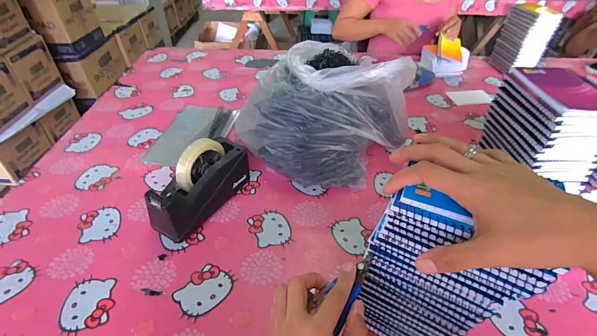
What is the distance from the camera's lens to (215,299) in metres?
0.49

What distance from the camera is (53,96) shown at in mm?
2098

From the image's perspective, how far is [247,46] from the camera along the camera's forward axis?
262.7cm

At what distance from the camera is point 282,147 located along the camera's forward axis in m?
0.65

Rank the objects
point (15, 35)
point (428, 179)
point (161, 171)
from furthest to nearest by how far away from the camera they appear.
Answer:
1. point (15, 35)
2. point (161, 171)
3. point (428, 179)

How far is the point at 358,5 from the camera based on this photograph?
121.1cm

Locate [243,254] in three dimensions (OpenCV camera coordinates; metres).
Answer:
(-0.097, 0.153, 0.553)

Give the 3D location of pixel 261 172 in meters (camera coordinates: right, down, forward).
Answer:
(-0.085, 0.009, 0.723)

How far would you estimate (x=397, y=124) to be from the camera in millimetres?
697

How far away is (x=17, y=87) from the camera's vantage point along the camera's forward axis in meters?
1.83

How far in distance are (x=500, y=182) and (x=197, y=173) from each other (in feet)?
1.57

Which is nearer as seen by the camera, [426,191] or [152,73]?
[426,191]

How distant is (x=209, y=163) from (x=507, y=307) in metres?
0.56

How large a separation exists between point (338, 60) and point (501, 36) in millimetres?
884

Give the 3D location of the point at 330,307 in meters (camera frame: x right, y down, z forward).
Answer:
(0.031, 0.135, 0.306)

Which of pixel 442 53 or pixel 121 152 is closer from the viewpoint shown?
pixel 121 152

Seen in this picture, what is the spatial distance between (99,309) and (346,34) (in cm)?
118.7

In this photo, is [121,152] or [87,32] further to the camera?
[87,32]

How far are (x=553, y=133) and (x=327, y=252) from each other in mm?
370

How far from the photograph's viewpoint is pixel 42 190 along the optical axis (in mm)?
671

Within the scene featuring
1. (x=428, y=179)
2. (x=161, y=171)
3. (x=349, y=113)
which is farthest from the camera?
(x=161, y=171)

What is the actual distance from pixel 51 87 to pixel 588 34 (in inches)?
140.95

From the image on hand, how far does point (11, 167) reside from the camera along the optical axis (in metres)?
1.80
